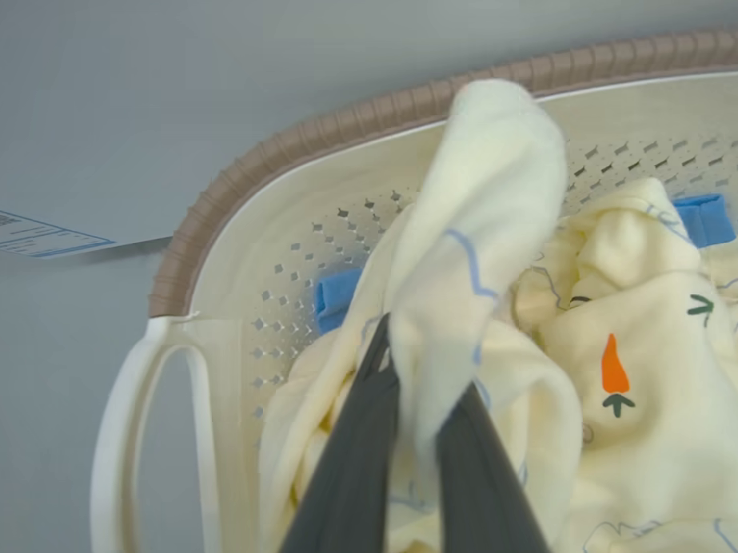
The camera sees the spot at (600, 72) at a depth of 12.0 cm.
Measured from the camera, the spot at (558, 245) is 16.9 cm away.
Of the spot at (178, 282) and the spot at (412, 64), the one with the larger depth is the spot at (178, 282).
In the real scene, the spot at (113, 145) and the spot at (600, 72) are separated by 18.5 cm, point to point.
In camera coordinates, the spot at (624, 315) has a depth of 12.5 cm.
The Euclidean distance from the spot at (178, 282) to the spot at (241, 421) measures 6.6 cm.
